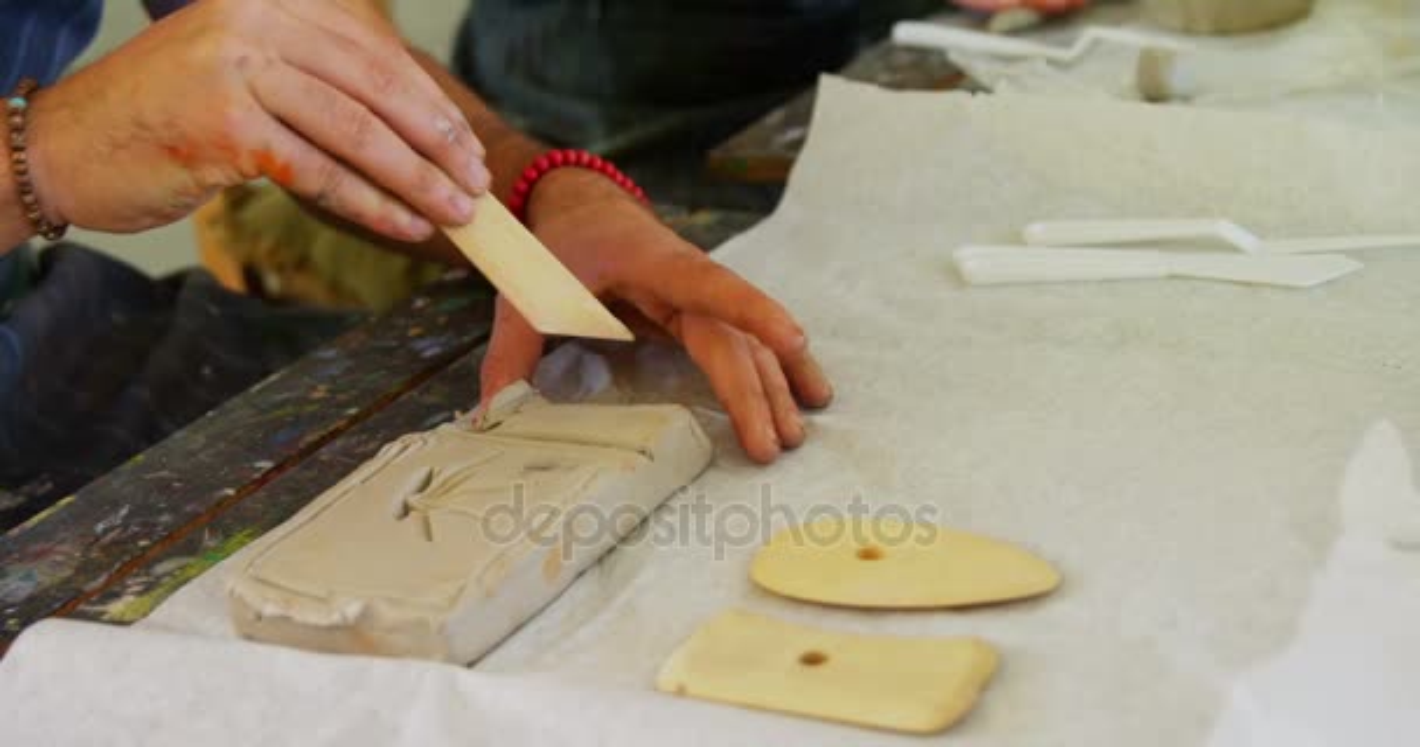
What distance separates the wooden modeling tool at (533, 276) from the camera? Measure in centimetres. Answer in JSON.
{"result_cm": 86.8}
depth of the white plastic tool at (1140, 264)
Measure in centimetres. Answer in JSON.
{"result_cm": 102.9}
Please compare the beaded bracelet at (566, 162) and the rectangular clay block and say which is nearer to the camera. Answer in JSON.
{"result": "rectangular clay block"}
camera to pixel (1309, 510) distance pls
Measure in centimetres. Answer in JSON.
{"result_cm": 83.2}
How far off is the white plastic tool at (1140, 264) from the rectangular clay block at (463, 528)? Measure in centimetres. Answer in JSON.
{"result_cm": 35.0}
